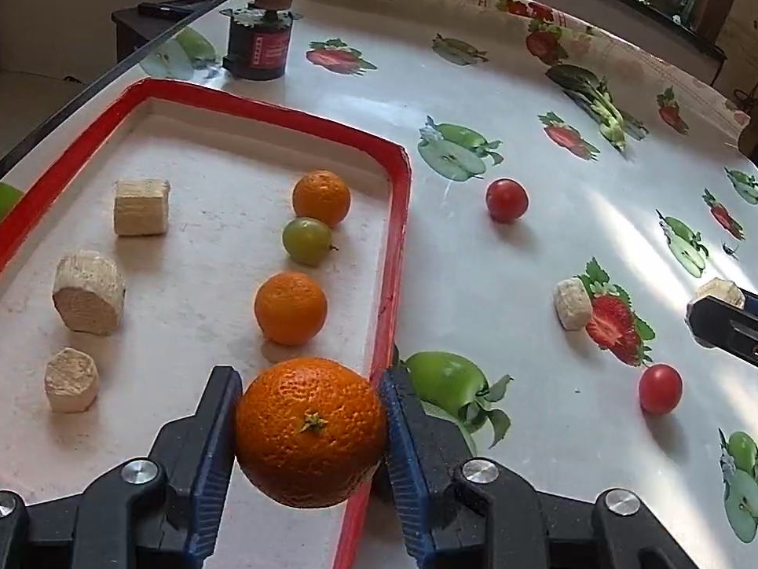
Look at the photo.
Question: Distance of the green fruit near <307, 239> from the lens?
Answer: Around 267 mm.

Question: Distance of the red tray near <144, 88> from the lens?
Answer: Around 333 mm.

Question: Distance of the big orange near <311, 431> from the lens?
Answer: Around 96 mm.

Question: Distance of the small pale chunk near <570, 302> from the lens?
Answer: Around 276 mm.

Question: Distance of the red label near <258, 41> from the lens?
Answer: Around 399 mm.

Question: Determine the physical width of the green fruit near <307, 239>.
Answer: Around 27 mm.

